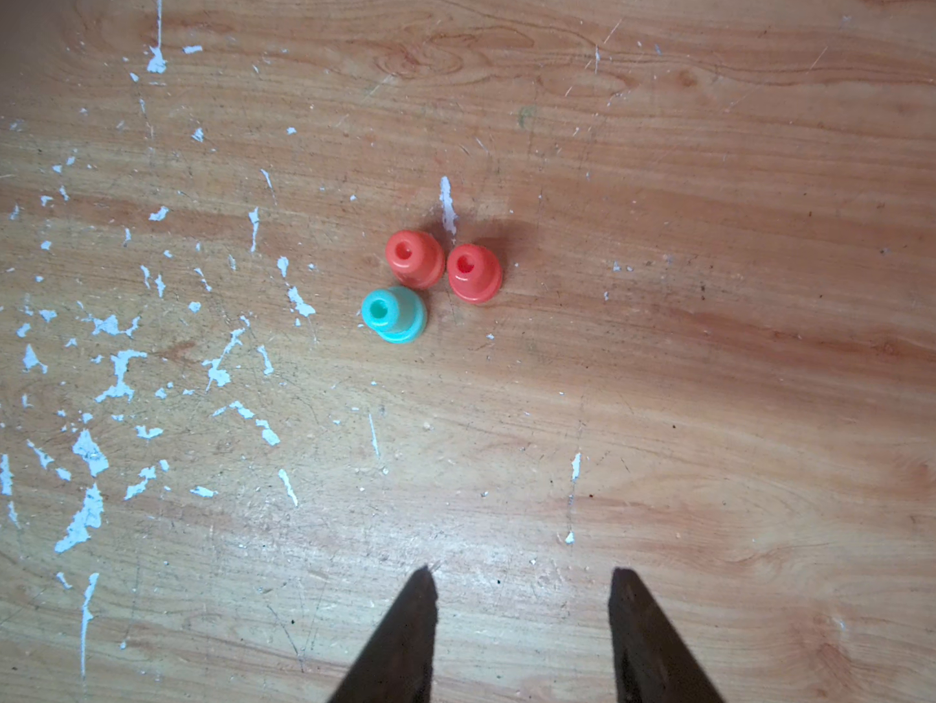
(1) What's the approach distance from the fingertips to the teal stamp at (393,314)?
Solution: 11 cm
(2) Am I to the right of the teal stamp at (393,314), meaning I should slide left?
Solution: yes
